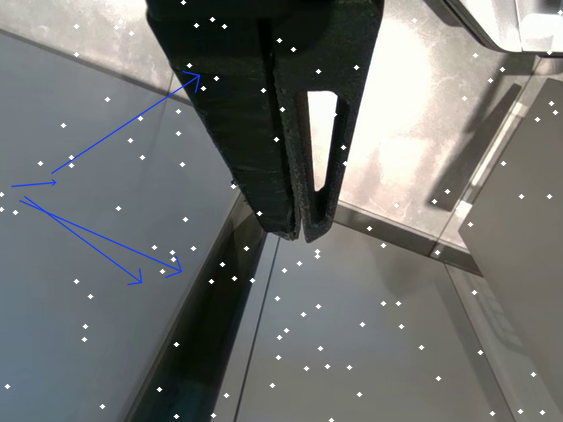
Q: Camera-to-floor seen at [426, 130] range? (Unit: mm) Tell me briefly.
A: I'd estimate 803 mm.
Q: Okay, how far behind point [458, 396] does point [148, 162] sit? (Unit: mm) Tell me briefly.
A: Depth difference is 77 mm.
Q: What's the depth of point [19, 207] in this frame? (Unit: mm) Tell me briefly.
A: Approximately 390 mm.
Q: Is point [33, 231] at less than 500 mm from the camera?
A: yes
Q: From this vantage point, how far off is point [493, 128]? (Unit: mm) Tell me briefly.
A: 784 mm or so.
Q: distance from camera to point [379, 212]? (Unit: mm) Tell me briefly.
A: It's 876 mm away.
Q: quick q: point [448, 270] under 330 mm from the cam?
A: no
